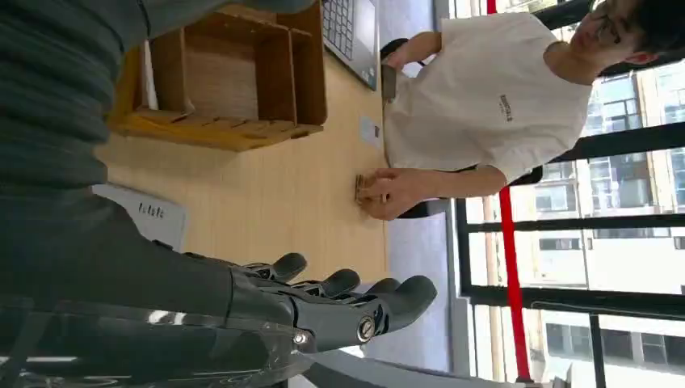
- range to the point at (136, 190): 0.32 m.
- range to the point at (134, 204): 0.32 m.
